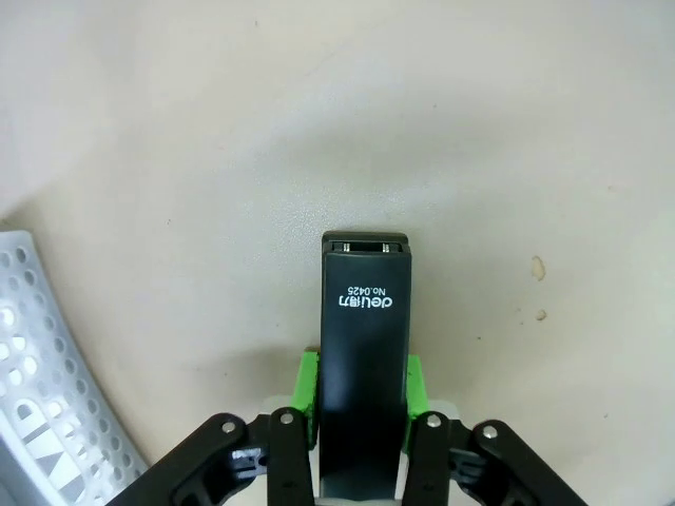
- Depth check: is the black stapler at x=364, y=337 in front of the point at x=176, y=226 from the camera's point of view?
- yes
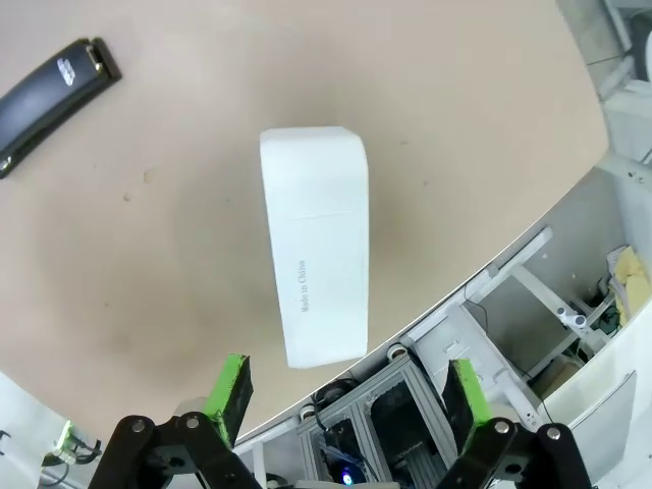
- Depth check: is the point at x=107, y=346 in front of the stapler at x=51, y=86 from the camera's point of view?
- no
